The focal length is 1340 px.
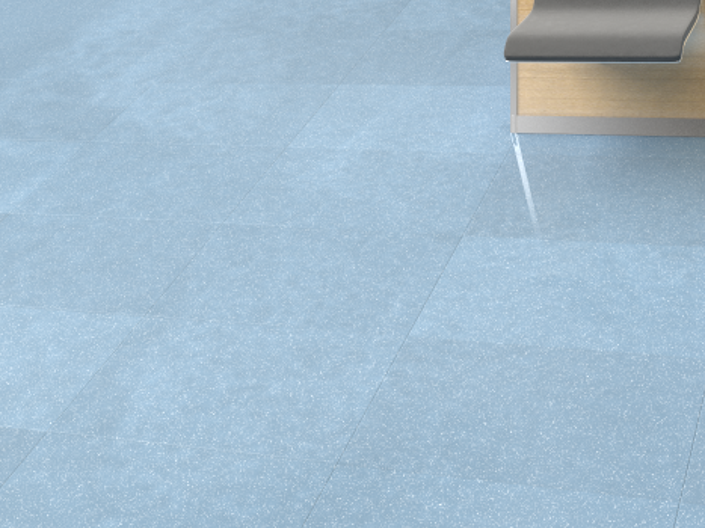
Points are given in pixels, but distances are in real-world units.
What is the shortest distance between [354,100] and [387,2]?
939 mm

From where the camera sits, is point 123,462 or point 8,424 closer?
point 123,462

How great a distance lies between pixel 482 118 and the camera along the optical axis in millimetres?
4302

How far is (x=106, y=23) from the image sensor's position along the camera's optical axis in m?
5.65

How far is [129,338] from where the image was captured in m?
3.48

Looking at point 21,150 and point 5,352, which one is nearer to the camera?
point 5,352

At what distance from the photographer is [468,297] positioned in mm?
3396

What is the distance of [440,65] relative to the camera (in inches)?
186

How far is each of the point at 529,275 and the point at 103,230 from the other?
1.34 meters

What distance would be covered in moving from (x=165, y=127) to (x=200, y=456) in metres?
1.87

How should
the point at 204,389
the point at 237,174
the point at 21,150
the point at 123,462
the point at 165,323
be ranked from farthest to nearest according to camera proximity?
the point at 21,150 → the point at 237,174 → the point at 165,323 → the point at 204,389 → the point at 123,462

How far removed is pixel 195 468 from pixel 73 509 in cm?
27

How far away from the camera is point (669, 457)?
9.02 feet

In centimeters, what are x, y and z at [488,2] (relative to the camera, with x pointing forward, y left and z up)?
(520, -53, 102)

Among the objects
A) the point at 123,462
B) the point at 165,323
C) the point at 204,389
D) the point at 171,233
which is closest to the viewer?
the point at 123,462

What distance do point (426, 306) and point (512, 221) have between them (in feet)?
1.52

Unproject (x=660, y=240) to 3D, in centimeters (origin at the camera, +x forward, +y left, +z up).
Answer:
(349, -81, 6)

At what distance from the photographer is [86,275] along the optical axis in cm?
381

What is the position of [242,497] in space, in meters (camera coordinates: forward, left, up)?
(2.86, 0.23, -0.50)

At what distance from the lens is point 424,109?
174 inches

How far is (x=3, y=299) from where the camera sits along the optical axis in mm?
3760

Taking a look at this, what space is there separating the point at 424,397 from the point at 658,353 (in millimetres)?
551

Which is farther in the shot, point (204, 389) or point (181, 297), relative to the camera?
point (181, 297)
